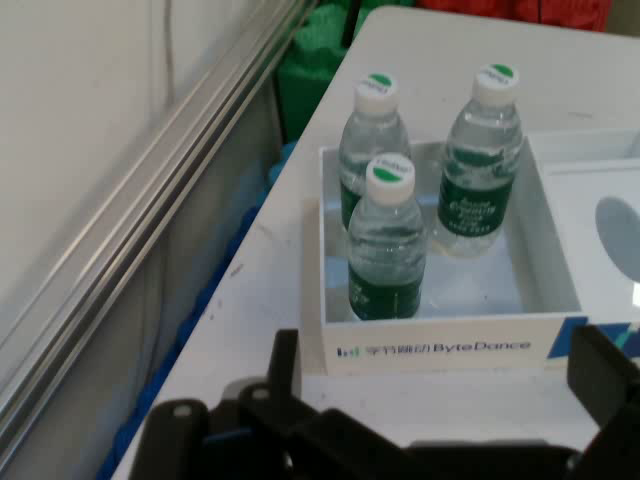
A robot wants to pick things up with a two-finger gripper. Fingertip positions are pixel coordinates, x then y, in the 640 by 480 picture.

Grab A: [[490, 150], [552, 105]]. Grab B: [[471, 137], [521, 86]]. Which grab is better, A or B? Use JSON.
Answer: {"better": "B", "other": "slips"}

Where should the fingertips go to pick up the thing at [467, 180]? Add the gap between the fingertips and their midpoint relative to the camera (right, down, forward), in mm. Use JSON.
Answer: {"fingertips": [[450, 111], [529, 119]], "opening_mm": 58, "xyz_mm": [129, -95, 465]}

